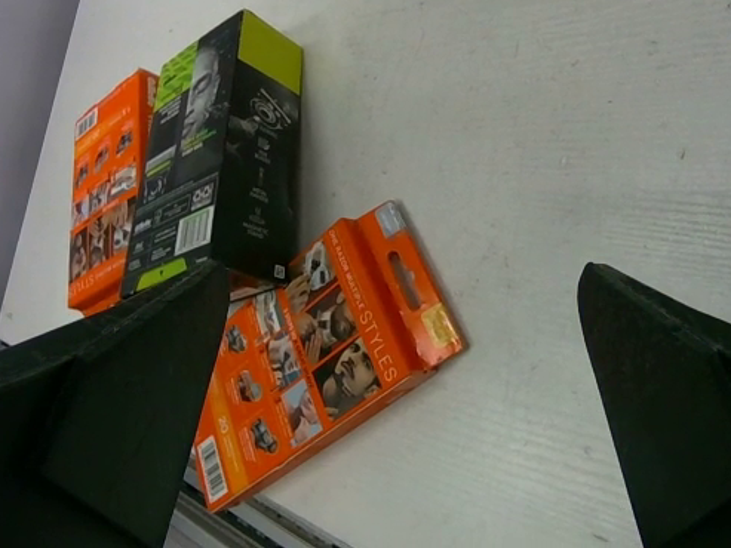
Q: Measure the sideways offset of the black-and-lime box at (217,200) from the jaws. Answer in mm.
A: 100mm to the left
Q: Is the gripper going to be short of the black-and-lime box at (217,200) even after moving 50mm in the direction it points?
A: yes
